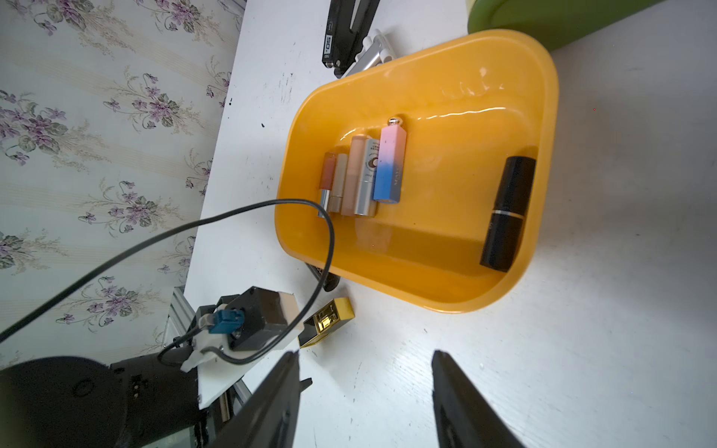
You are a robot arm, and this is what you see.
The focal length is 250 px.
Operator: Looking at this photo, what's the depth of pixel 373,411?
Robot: Pixel 373,411 sits 24.2 centimeters from the camera.
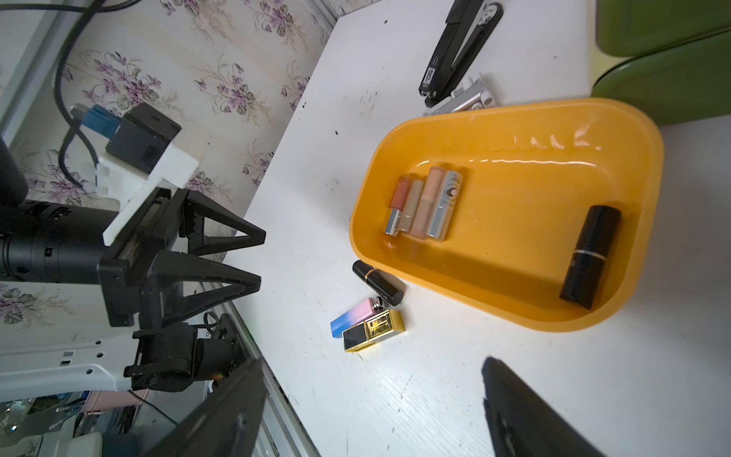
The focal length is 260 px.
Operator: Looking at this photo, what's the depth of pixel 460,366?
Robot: Pixel 460,366 sits 24.4 centimeters from the camera.
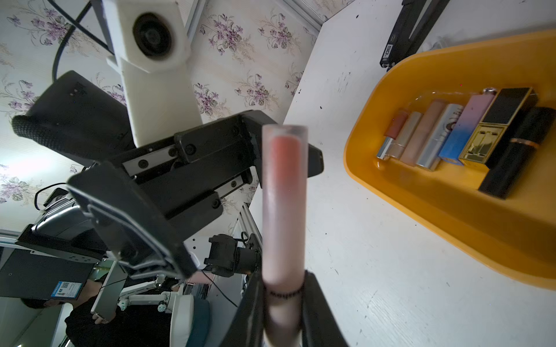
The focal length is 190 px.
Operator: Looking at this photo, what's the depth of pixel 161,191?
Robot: Pixel 161,191 sits 12.8 centimeters from the camera.
